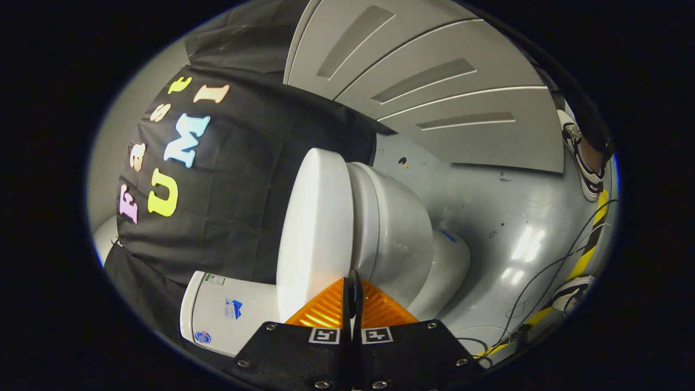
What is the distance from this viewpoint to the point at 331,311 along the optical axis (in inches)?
3.49

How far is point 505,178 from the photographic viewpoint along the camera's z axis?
0.991 feet

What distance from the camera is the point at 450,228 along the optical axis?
1.304ft

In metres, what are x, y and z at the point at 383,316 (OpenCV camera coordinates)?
(0.020, 0.080, 0.082)

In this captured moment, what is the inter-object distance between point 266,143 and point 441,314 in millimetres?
1096

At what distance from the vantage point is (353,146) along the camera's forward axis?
41.15 inches

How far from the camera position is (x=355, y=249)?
14.2 centimetres

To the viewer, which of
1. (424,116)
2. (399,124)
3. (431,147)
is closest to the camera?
(424,116)

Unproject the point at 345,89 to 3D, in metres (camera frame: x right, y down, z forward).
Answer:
(-0.005, -0.198, 0.250)

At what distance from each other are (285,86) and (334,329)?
45.39 inches

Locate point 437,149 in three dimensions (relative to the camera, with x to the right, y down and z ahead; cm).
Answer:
(20.4, -12.3, 36.9)

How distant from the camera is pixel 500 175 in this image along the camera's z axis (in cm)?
31.4

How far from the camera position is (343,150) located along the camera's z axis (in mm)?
1028

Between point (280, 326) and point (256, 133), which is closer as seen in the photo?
point (280, 326)

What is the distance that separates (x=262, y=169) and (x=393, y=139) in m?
0.677

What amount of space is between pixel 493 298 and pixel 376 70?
20.25 inches

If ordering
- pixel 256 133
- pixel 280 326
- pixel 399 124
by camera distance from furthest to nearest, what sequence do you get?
pixel 256 133, pixel 399 124, pixel 280 326

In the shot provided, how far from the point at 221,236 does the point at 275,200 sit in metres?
0.425

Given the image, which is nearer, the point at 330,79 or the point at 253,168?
the point at 330,79

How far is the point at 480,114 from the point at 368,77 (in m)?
0.165

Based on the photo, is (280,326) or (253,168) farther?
(253,168)

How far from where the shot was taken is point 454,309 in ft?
0.952

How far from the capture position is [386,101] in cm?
25.4
